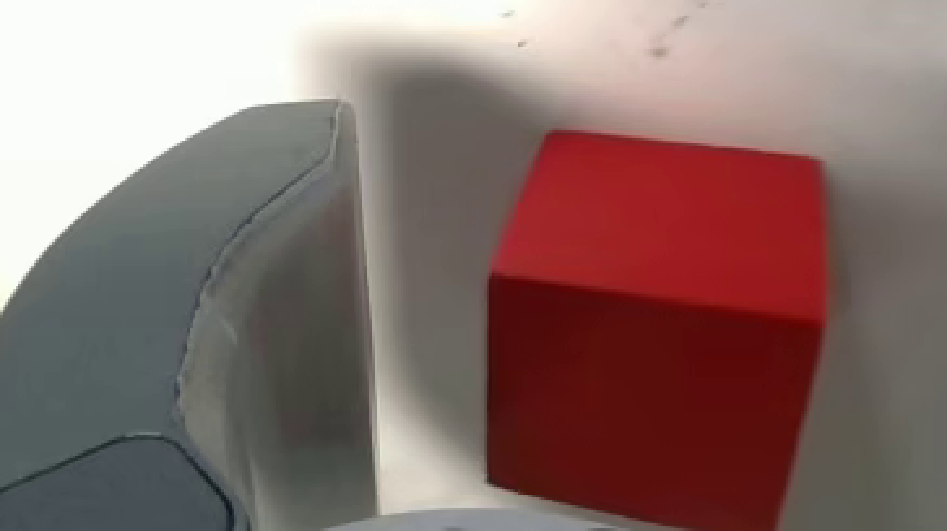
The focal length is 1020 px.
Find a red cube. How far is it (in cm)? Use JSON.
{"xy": [659, 266], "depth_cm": 12.1}
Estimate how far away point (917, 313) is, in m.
0.154
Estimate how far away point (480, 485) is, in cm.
20.9
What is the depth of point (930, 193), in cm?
14.3
